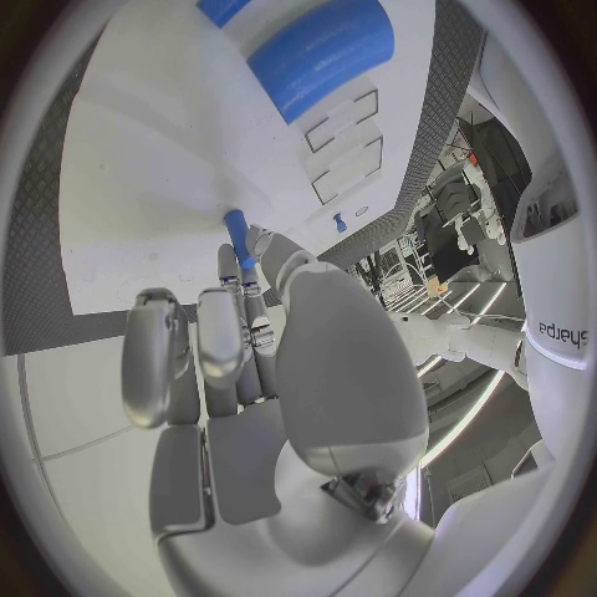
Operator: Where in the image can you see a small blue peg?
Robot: x=238, y=238
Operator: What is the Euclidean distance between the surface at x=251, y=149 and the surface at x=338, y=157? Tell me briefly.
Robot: Just about 6.8 centimeters.
